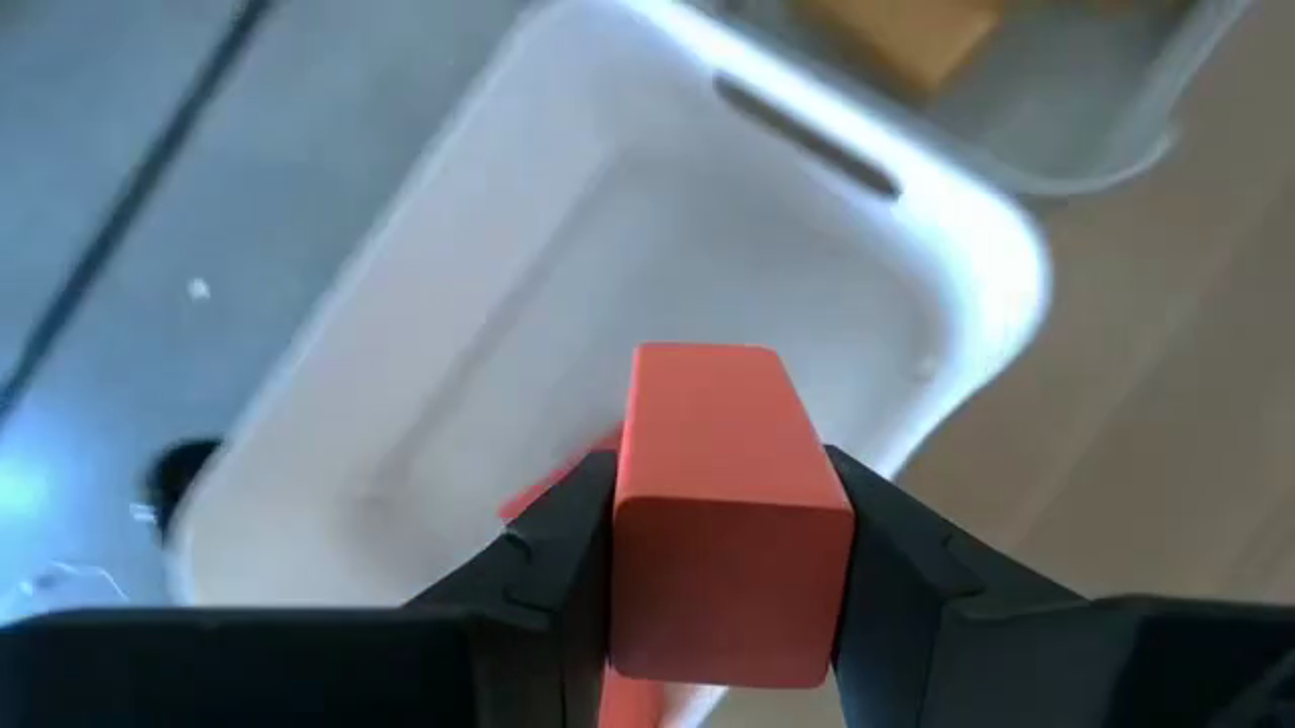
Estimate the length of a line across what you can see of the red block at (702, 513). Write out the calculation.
Actual size ≈ 2.9 cm
Edge pixels: (616, 509), (852, 522)
Size in the image = sqrt((852 - 616)^2 + (522 - 509)^2) = 236 px
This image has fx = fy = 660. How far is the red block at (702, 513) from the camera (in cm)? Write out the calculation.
Depth = focal length * actual size / size in the image = 660 * 2.9 / 236 = 8.1 cm
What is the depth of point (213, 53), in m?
0.29
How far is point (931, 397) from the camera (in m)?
0.18
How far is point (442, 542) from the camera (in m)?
0.24
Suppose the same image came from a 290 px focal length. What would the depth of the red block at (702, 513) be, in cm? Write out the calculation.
Depth = focal length * actual size / size in the image = 290 * 2.9 / 236 = 3.6 cm
